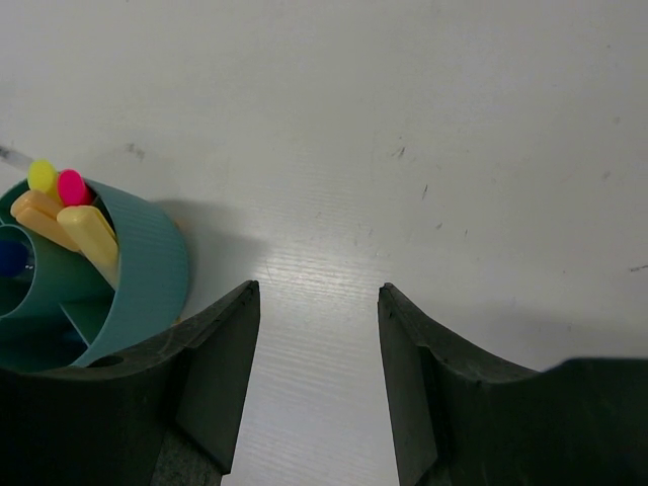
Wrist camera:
Operator: Relative to the hand, does the teal organiser bowl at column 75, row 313 fall on the left or right?
Robot: left
Operator: After a 1 inch push forward along its pointing axis, is the end effector still shy of the teal organiser bowl?
Robot: Yep
Operator: How big is the sideways gap from the hand to the blue-capped bottle, and which way?
Robot: About 7.7 inches to the left.
